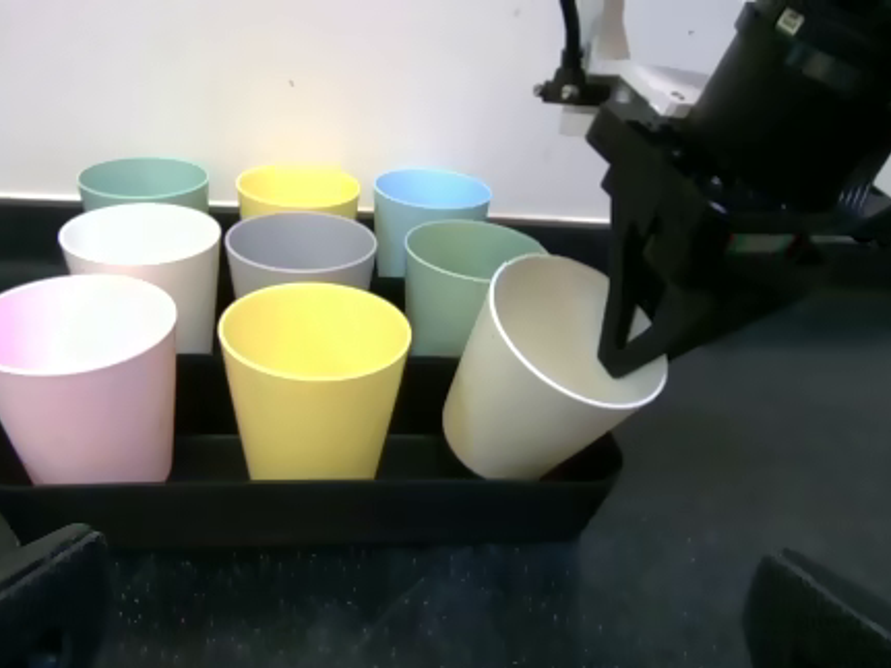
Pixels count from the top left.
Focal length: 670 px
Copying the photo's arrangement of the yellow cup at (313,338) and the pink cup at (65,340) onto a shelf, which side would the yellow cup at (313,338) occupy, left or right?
Right

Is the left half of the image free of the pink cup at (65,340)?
No

